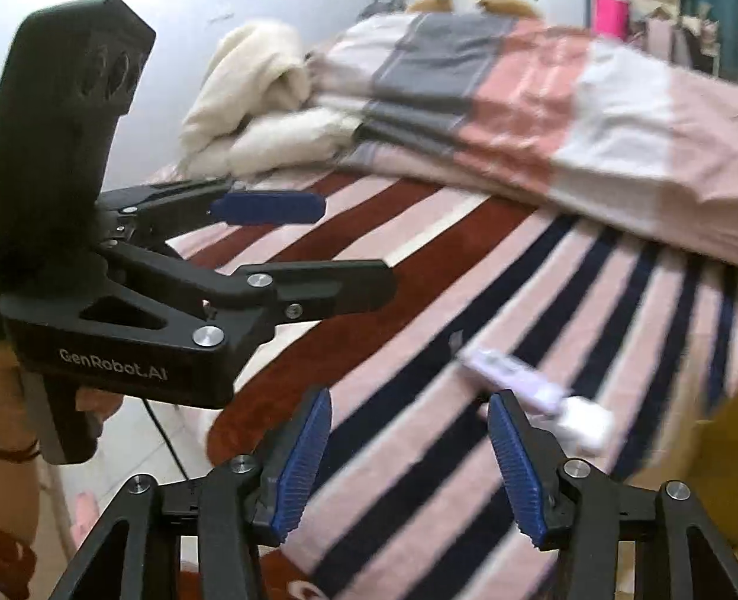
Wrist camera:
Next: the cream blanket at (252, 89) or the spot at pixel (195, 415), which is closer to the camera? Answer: The spot at pixel (195, 415)
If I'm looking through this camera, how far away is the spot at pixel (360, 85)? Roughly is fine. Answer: 23 inches
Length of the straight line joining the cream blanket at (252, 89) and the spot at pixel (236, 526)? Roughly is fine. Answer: 29 inches
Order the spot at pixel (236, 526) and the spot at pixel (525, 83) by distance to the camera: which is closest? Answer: The spot at pixel (236, 526)
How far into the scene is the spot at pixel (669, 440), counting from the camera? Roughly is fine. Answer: 9 inches
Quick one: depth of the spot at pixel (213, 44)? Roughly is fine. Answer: 63 inches
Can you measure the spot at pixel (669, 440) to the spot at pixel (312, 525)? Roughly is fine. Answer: 12 inches
